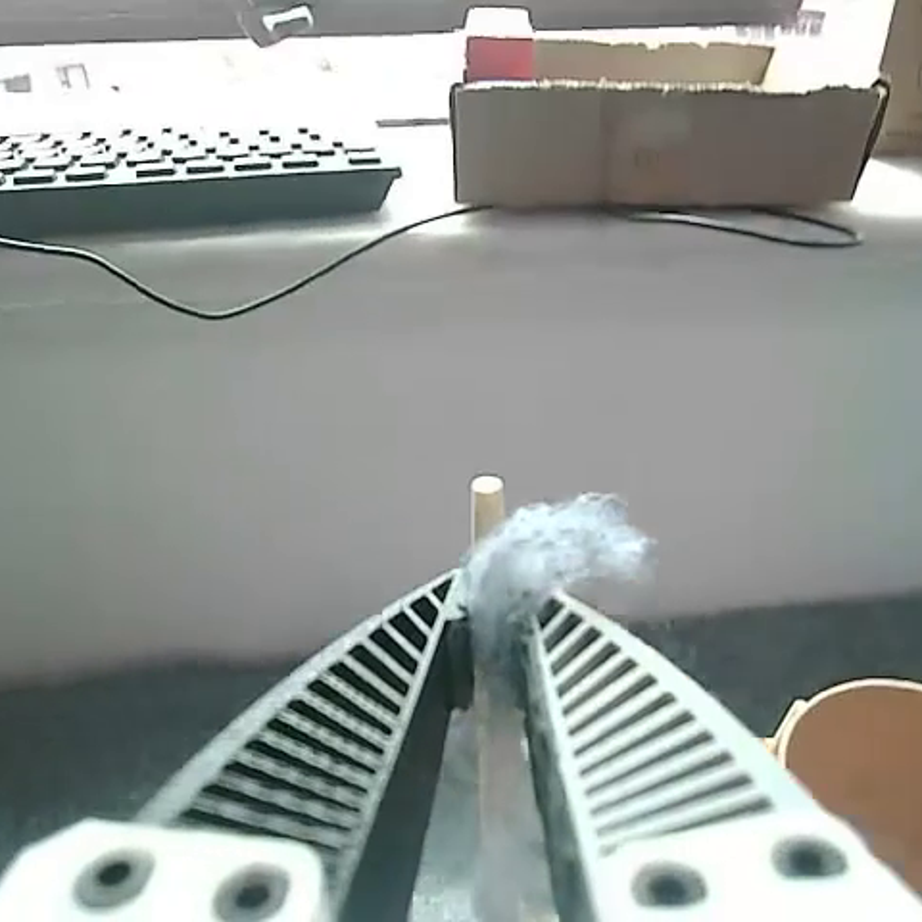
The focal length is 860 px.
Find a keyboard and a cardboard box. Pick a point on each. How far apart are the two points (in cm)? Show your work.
Keyboard: at (37, 187), depth ≈ 35.7 cm
Cardboard box: at (673, 123), depth ≈ 37.2 cm
Offset in the image plane ≈ 26.6 cm
Depth offset = 37.2 − 35.7 = 1.5 cm
Distance = √(offset in the image plane² + depth offset²) = √(26.6² + 1.5²) = 26.6 cm
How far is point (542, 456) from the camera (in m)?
0.494
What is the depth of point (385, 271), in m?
0.393
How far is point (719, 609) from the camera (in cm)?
57.8
